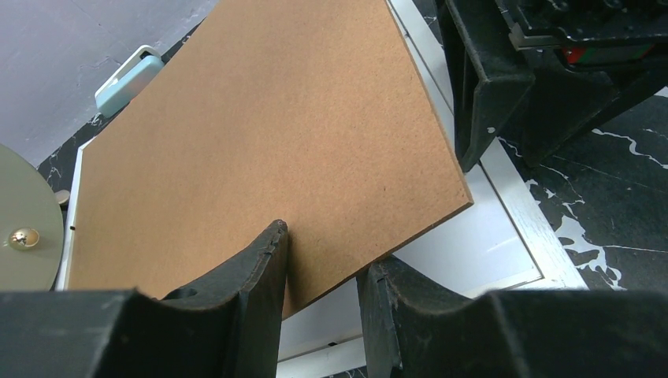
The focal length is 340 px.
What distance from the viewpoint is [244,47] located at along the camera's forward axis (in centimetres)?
24.0

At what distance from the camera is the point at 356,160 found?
143 millimetres

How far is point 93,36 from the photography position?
442mm

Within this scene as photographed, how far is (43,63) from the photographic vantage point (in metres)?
0.443

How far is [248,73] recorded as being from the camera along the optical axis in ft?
0.734

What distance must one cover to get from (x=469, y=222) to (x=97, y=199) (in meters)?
0.361

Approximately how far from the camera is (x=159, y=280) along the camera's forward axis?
0.229 m

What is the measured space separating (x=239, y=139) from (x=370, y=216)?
0.112m

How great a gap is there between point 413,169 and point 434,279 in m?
0.105

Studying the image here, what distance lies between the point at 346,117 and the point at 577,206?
0.143 metres

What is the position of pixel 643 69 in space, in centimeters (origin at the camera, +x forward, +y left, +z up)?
(13.8, -13.0, 5.0)

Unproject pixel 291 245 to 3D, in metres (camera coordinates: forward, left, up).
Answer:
(0.154, 0.016, -0.024)

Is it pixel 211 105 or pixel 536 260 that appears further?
pixel 211 105

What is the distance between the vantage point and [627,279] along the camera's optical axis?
16.8 centimetres

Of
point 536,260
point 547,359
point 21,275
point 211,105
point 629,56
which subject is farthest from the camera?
point 21,275

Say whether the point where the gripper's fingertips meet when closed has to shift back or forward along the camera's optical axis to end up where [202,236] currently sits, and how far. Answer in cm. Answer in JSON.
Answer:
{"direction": "forward", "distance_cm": 5.8}

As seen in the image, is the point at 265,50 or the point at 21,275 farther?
the point at 21,275

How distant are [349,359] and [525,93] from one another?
175 millimetres

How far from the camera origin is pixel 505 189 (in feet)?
0.674

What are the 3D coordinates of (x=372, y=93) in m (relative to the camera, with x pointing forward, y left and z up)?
(0.148, -0.020, 0.043)

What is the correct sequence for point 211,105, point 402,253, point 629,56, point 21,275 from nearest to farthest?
point 629,56
point 402,253
point 211,105
point 21,275

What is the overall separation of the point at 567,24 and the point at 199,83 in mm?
242

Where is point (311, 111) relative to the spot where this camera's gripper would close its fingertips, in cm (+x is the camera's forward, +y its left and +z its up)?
(2.3, 0.6, 5.9)

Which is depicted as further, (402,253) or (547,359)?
(402,253)

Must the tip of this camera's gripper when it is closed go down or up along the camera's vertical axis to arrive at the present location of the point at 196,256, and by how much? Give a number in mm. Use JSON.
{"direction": "down", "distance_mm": 21}

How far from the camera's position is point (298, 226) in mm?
155

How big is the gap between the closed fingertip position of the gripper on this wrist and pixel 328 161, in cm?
3.2
